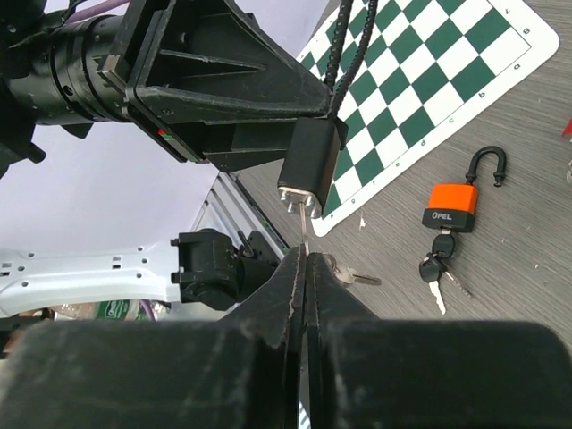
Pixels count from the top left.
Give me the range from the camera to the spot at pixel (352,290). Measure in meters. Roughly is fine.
0.45 m
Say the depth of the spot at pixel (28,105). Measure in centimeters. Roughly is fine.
24 cm
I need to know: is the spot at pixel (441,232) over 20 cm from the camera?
yep
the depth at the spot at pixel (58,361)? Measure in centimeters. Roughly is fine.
3 cm
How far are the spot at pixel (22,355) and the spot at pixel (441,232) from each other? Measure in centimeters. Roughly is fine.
38 cm
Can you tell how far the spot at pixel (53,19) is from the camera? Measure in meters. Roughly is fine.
0.22 m
